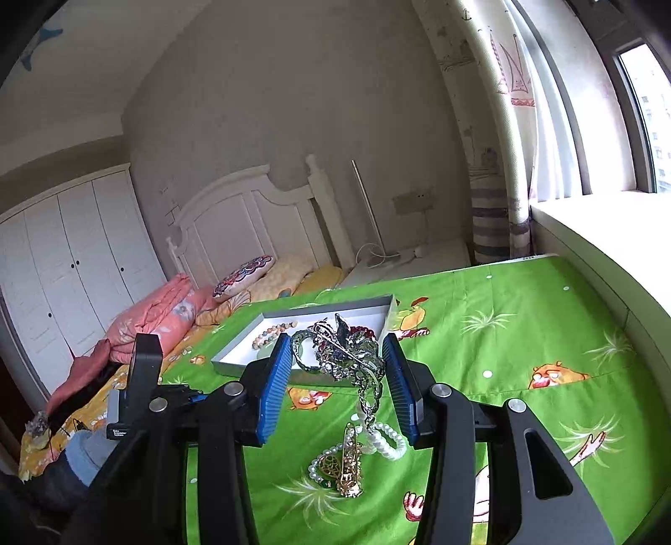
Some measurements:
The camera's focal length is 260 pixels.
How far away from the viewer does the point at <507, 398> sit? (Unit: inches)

Approximately 7 in.

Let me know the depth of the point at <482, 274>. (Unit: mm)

Approximately 416 mm.

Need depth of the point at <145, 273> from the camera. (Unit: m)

Approximately 1.96 m.

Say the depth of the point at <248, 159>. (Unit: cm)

Approximately 130 cm.

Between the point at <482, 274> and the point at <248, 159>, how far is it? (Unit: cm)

Approximately 134 cm.

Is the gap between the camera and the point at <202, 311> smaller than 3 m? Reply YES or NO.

YES.

